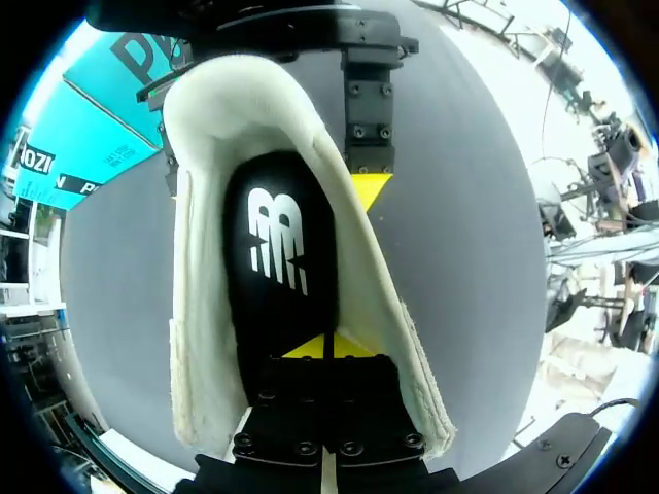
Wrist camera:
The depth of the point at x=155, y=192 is 152 millimeters.
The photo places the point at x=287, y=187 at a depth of 111 millimeters.
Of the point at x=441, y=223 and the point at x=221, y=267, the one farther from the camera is the point at x=441, y=223.
